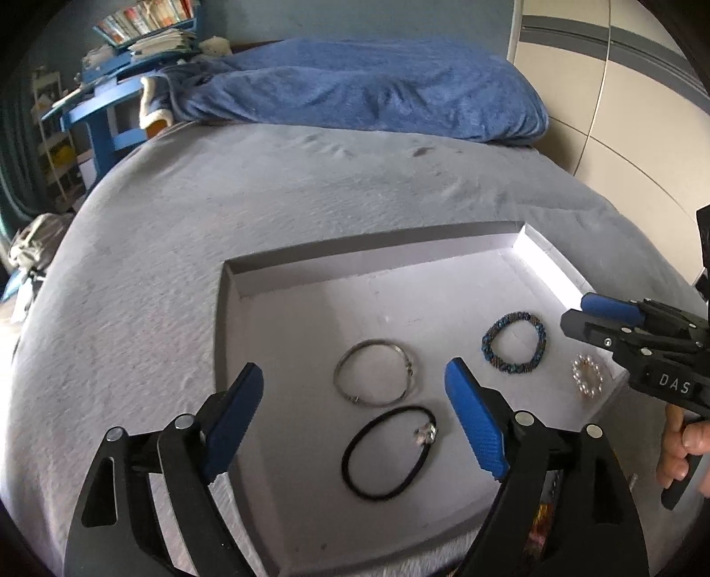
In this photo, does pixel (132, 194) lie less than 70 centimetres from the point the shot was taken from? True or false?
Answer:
True.
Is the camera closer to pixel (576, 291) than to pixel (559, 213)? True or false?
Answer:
True.
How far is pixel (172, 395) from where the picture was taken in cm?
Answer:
13.5
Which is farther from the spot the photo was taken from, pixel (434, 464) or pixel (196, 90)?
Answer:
pixel (196, 90)
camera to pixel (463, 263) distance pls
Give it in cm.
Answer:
23.7
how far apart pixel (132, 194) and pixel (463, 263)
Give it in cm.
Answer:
46.1
